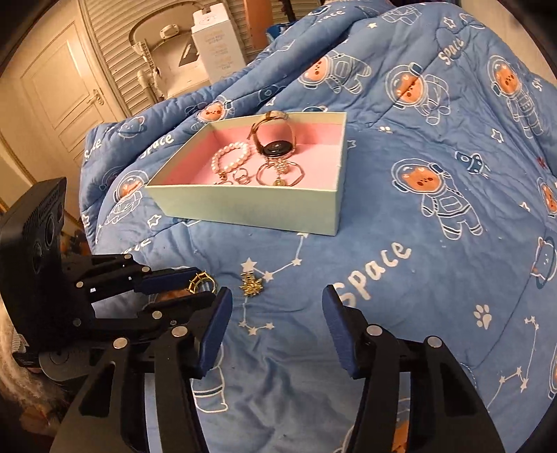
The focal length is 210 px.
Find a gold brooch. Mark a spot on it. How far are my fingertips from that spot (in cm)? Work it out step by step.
Where the fingertips would meet: pixel (280, 293), depth ≈ 12.9 cm
Gold brooch: pixel (252, 285), depth ≈ 15.7 cm
Forward = object depth - fingertip depth = 15.7 - 12.9 = 2.8 cm
Right of the fingertips ≈ -2.1 cm
Down from the fingertips ≈ 0.2 cm
Total distance = √(forward² + right² + down²) = √(2.8² + (-2.1)² + 0.2²) = 3.5 cm
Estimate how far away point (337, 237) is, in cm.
16.8
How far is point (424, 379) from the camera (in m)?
0.048
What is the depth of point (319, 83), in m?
0.263
